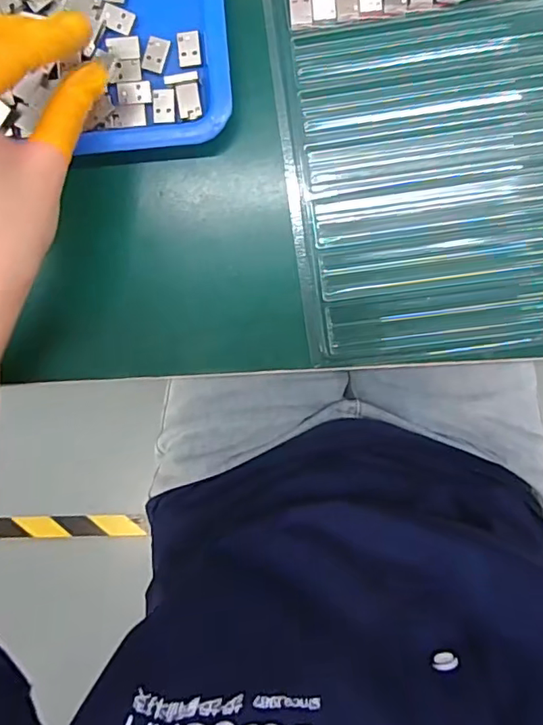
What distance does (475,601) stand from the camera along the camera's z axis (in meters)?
0.28

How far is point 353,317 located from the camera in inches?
11.19

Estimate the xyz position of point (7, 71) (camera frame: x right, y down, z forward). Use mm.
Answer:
(-106, -116, 192)

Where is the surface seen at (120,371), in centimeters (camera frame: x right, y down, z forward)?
(-8.7, 0.2, 30.7)

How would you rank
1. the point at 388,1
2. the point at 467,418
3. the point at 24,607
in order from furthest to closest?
the point at 24,607 → the point at 467,418 → the point at 388,1

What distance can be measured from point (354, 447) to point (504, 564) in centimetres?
15.3

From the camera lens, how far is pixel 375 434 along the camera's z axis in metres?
0.46

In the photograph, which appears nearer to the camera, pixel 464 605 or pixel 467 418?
pixel 464 605

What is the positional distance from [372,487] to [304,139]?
24.7 centimetres

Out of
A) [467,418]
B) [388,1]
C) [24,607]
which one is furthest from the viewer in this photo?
[24,607]

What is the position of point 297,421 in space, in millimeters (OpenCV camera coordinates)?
(22, 45, 470)

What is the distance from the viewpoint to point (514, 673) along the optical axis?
9.58 inches

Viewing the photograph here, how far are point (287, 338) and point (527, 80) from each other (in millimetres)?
187

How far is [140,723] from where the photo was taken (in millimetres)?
237

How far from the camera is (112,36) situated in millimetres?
253

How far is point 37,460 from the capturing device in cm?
126.7

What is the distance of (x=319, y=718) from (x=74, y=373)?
0.642 feet

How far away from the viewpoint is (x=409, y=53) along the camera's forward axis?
0.836 ft

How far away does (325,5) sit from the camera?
0.804ft

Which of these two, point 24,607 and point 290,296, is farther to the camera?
point 24,607

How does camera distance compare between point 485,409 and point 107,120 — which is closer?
point 107,120

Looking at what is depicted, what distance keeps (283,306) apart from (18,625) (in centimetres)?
93.4

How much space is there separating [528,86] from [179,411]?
0.38 meters
